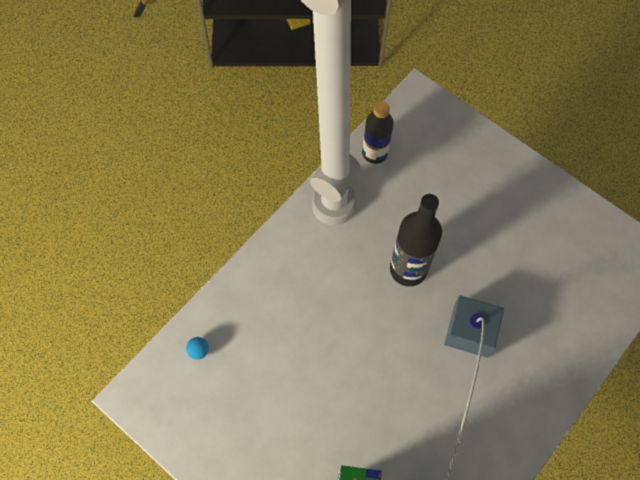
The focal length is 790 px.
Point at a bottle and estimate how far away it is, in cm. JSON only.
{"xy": [377, 134], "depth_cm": 156.3}
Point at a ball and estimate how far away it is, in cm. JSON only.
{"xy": [197, 348], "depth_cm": 146.4}
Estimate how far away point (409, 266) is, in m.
1.468
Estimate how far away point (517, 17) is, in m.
2.657
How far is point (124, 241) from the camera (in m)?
2.312
